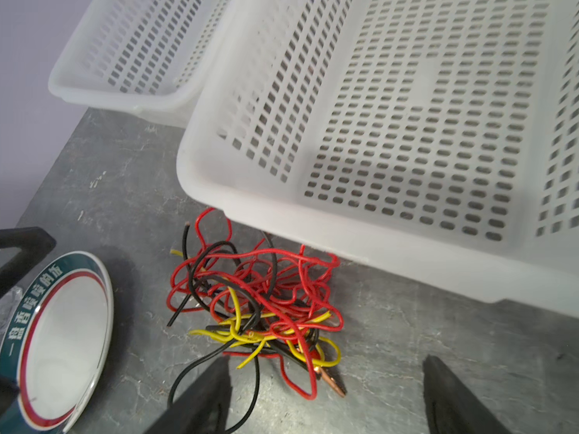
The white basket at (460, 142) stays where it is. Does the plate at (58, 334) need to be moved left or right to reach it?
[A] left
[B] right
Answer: [B]
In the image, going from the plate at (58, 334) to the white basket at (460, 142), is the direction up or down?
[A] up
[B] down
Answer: [A]
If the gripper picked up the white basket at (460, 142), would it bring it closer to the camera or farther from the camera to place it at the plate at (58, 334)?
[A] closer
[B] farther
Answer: [B]
